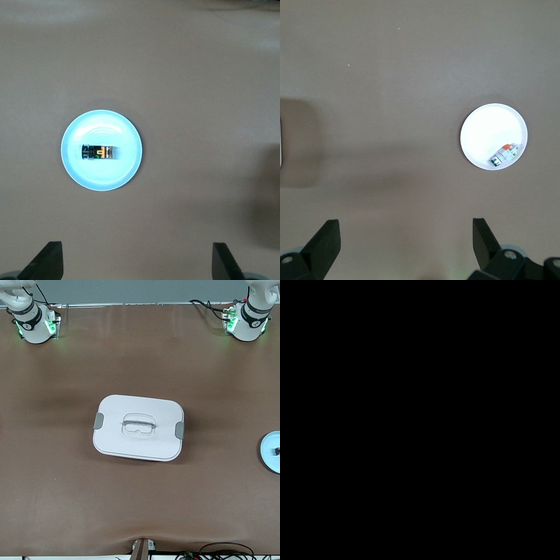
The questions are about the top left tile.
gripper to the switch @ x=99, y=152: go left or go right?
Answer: left
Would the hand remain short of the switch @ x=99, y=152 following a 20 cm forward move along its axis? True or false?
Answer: true
